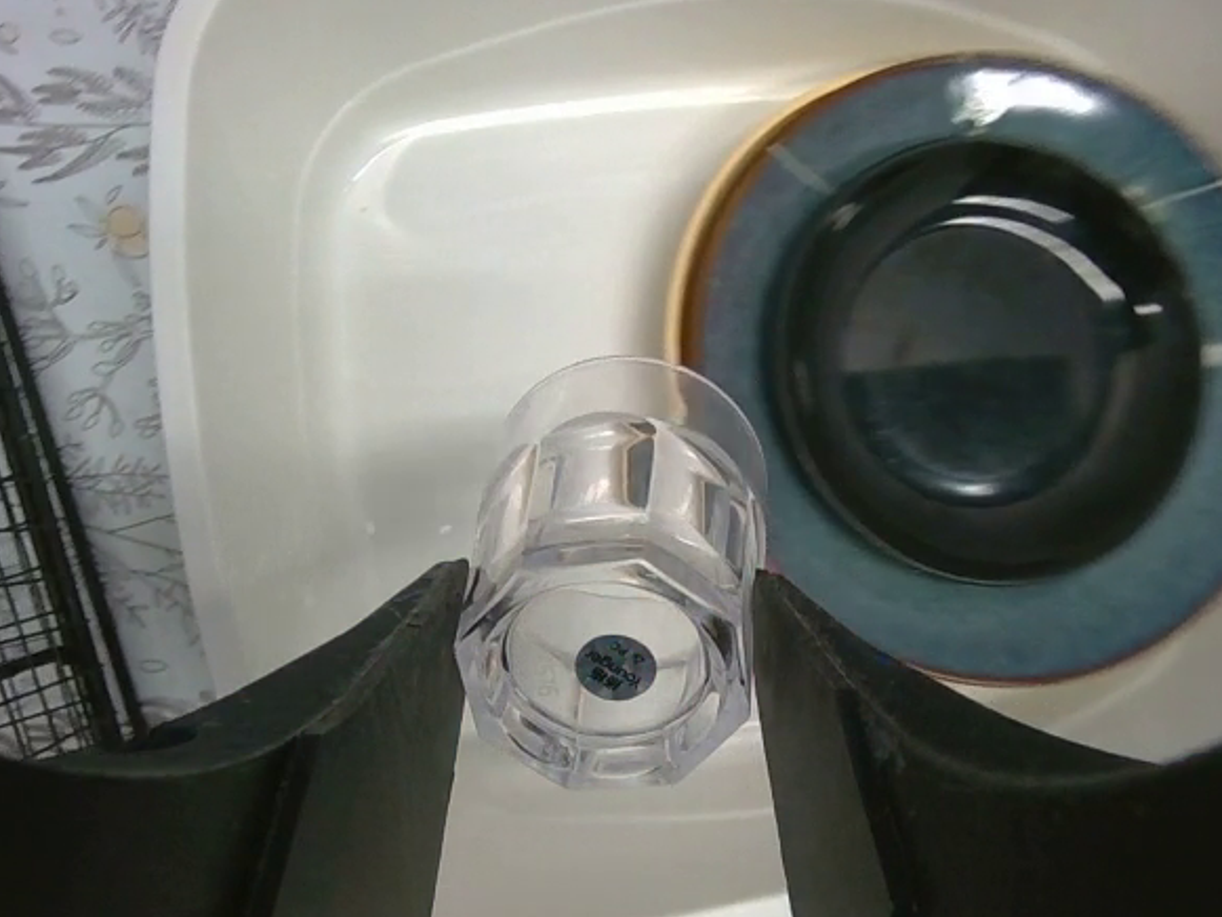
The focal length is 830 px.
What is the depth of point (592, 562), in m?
0.13
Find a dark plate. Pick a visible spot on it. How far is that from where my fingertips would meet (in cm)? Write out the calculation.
Where the fingertips would meet: at (613, 591), depth ≈ 14.9 cm
Dark plate: at (970, 284), depth ≈ 28.2 cm
Ahead = object depth - fingertip depth = 28.2 - 14.9 = 13.3 cm
Right of the fingertips ≈ 12.1 cm
Down from the fingertips ≈ -8.9 cm
Total distance = sqrt(ahead^2 + right^2 + down^2) = sqrt(13.3^2 + 12.1^2 + (-8.9)^2) = 20.1 cm
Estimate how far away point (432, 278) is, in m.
0.28
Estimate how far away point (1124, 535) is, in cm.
27.6
